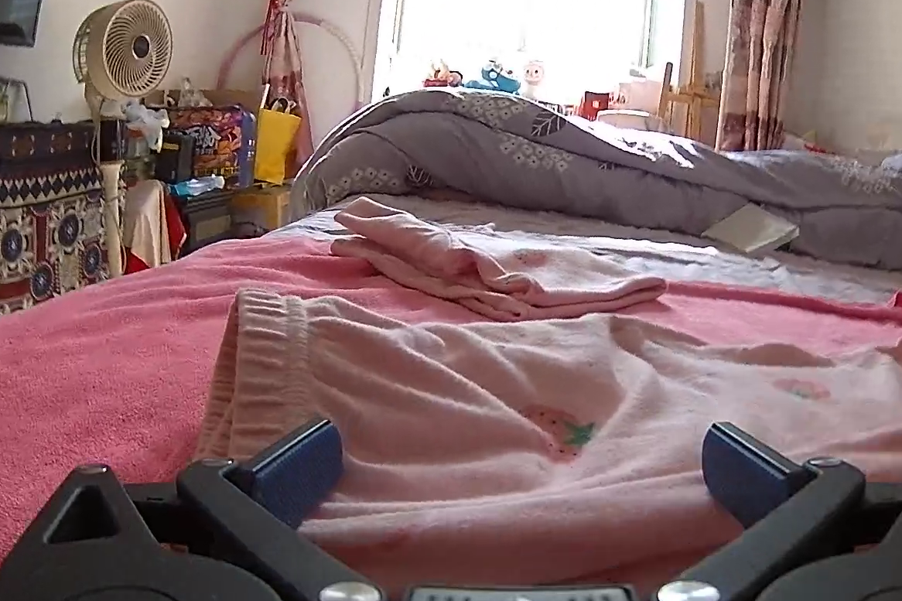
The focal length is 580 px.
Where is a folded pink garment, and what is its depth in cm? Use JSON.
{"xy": [513, 277], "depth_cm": 40.2}
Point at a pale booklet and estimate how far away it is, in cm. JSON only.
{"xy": [753, 234], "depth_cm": 100.7}
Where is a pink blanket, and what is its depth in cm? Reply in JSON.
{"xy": [56, 377], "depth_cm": 16.8}
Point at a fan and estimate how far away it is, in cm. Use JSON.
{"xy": [126, 49], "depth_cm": 103.2}
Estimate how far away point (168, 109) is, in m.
1.654
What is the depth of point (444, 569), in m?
0.116
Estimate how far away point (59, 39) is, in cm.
114.9
